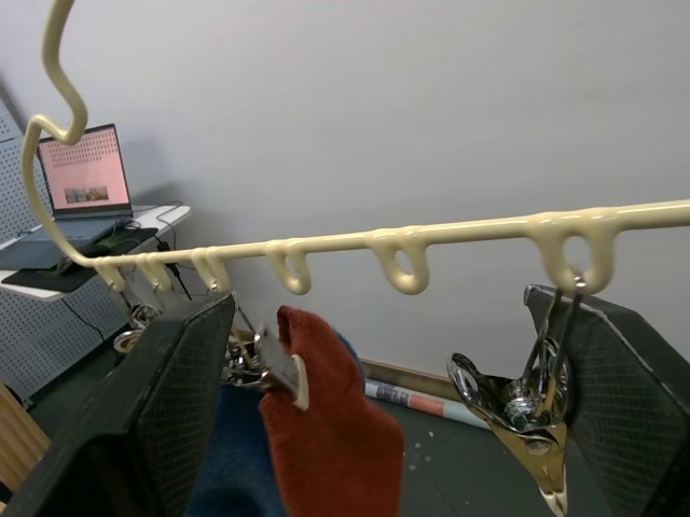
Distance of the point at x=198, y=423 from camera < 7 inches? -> yes
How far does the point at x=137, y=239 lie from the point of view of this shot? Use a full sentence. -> Measured from the camera, the point at x=137, y=239 is 38.4 inches away.
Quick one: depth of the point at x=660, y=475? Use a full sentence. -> The camera's distance to the point at x=660, y=475 comes out to 2.5 inches.
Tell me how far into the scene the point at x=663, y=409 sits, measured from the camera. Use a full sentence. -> The picture puts the point at x=663, y=409 at a depth of 2.5 inches.
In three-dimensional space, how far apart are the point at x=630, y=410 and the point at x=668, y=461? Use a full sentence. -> As the crow flies, the point at x=630, y=410 to the point at x=668, y=461 is 0.3 inches.
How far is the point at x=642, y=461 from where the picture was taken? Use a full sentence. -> Seen from the camera, the point at x=642, y=461 lies at a depth of 2.6 inches.
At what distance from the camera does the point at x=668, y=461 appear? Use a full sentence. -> Relative to the camera, the point at x=668, y=461 sits at a depth of 2.5 inches.
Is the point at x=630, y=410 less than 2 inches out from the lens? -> no
